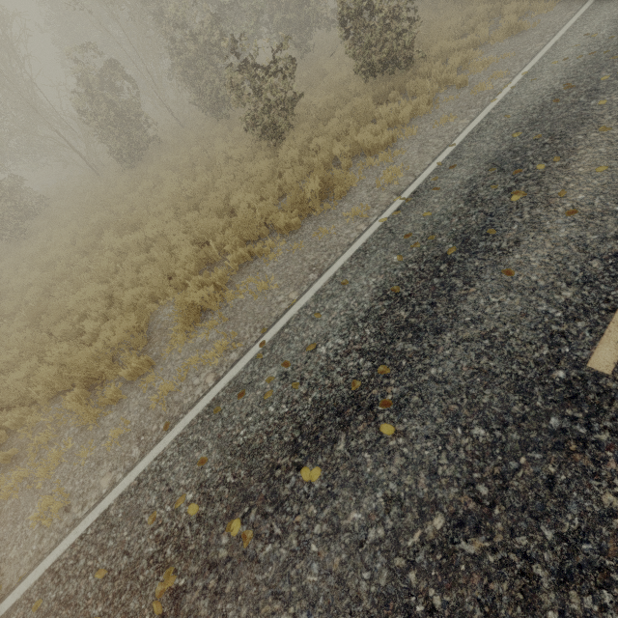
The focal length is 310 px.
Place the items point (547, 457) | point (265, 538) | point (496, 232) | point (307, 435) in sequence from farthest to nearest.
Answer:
point (496, 232) > point (307, 435) > point (265, 538) > point (547, 457)

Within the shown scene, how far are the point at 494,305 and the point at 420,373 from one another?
1247mm

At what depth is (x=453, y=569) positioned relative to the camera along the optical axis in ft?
7.90

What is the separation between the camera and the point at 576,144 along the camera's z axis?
4.98 meters

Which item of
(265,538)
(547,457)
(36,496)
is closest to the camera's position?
(547,457)

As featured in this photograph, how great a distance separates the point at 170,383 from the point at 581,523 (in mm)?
5376

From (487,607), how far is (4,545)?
6255 mm

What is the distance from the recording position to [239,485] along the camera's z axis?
3.51 m

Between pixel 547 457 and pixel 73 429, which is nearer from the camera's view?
pixel 547 457

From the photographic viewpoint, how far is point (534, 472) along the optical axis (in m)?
2.59

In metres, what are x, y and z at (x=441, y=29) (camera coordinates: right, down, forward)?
(5.16, -10.87, 12.02)

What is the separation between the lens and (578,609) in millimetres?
2070

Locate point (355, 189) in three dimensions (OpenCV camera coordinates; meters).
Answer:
(1.09, -2.77, 7.17)

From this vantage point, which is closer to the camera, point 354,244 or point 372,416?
point 372,416

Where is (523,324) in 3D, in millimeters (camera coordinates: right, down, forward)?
(2383, 177, 3428)

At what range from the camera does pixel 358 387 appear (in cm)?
371

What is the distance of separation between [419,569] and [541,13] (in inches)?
595

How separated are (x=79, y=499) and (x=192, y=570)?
8.34 feet

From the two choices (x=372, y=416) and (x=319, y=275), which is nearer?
(x=372, y=416)

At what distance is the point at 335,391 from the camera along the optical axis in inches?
150

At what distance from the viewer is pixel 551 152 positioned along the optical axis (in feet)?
16.7

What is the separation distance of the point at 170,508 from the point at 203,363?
215 centimetres

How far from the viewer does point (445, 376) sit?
339 centimetres
